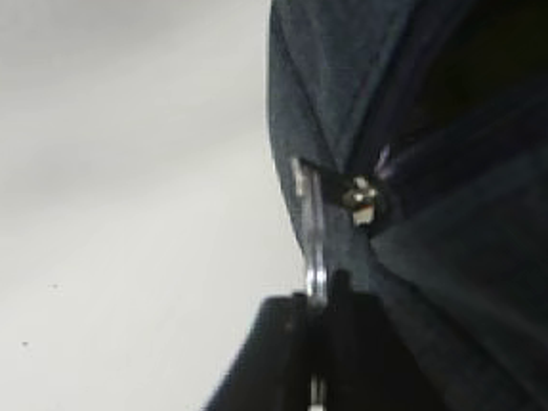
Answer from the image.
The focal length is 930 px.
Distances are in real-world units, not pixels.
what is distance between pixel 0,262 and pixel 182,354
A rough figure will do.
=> It's about 6 cm.
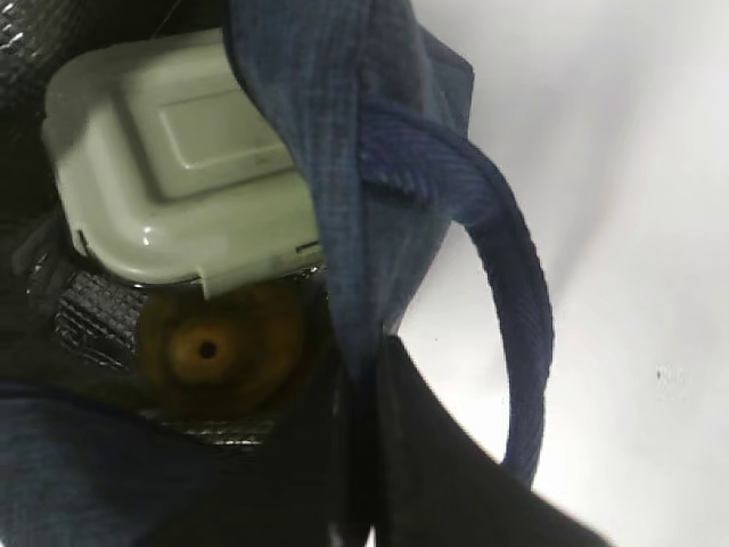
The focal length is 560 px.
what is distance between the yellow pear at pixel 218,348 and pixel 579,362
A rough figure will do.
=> It's about 17 cm.
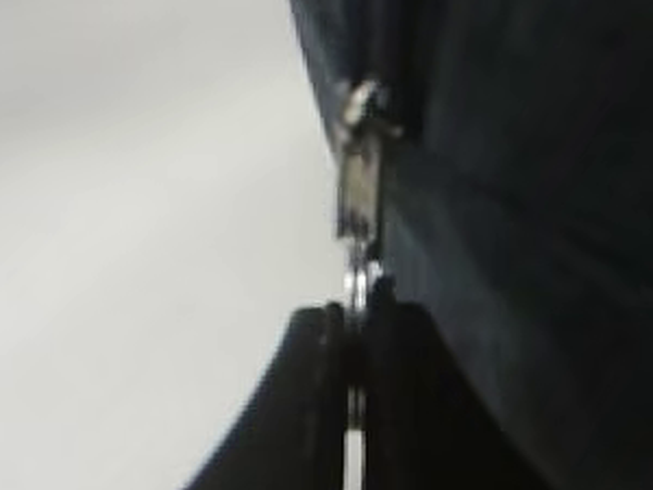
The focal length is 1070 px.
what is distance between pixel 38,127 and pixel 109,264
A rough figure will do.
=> It's about 4 cm.
